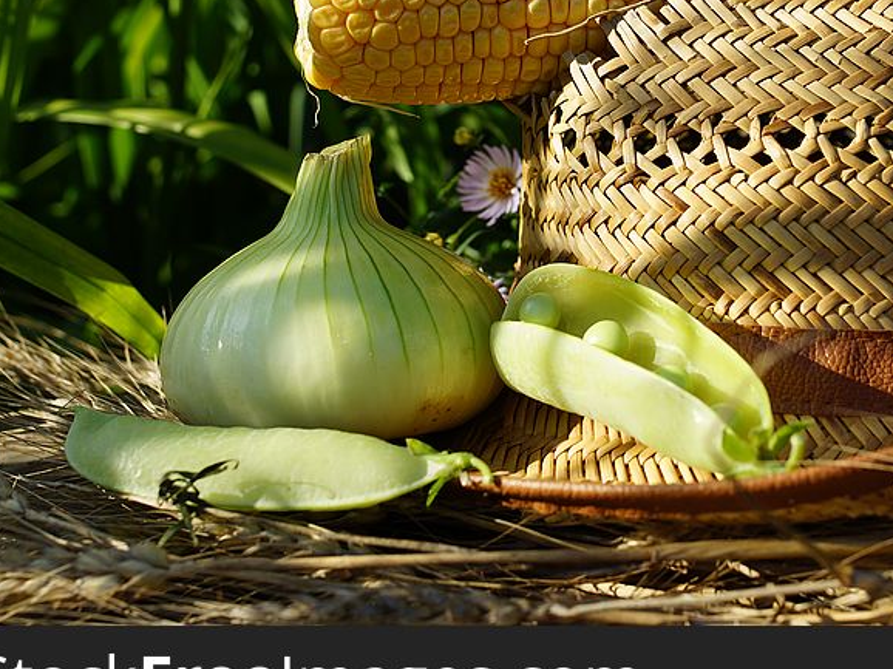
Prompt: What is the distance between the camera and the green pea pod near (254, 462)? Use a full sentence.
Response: The distance from the camera to the green pea pod near (254, 462) is 0.429 m.

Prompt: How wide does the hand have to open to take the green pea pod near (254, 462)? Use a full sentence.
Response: For the green pea pod near (254, 462), the width is 0.017 m.

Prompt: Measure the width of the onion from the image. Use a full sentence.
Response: The breadth of the onion is about 0.075 m.

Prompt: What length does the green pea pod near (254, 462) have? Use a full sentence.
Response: In real life, the green pea pod near (254, 462) is about 0.089 m long.

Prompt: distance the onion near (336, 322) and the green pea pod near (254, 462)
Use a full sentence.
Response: The Euclidean distance from the onion near (336, 322) to the green pea pod near (254, 462) measures 0.035 m.

